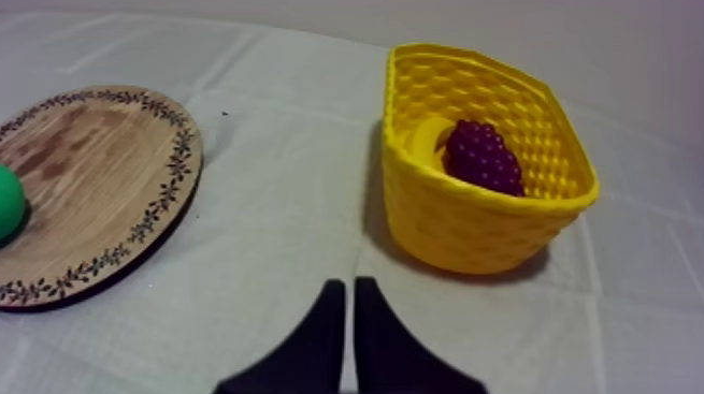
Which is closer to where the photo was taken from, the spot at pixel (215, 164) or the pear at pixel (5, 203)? The pear at pixel (5, 203)
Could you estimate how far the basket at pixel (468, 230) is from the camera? 28.1 centimetres
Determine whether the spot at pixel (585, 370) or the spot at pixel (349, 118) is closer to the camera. The spot at pixel (585, 370)
